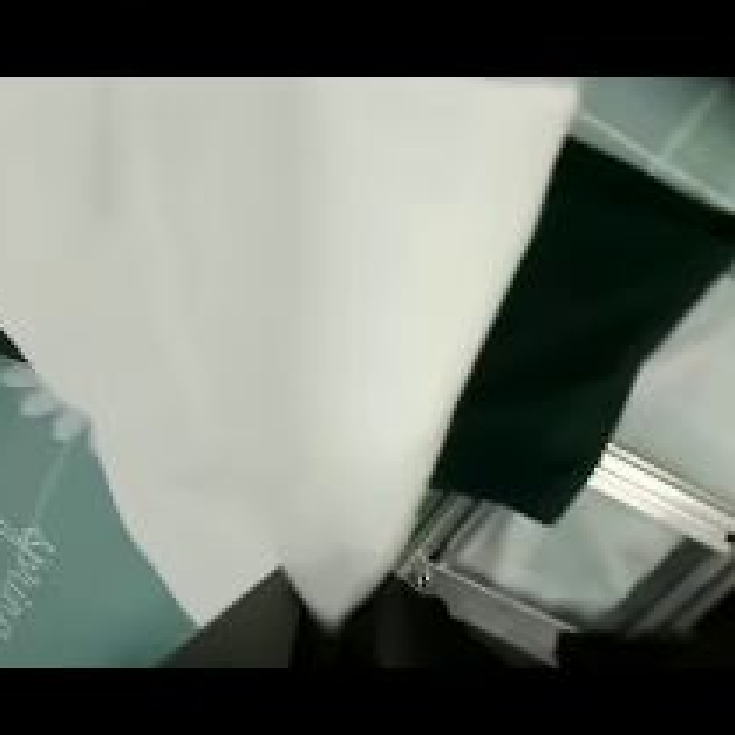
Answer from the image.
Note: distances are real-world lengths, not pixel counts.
how far the point at (645,304) from the point at (532,627)
Tell me briefly. -> Estimated: 8.3 inches.
Depth of the point at (100,539) from the viewer? Tell me briefly. -> 18.7 inches from the camera.
Which is the more distant of the point at (532,627) and the point at (634,135)? Tell me briefly. -> The point at (532,627), it's more distant.
The point at (645,304) — depth? Tell me briefly. -> It's 15.9 inches away.
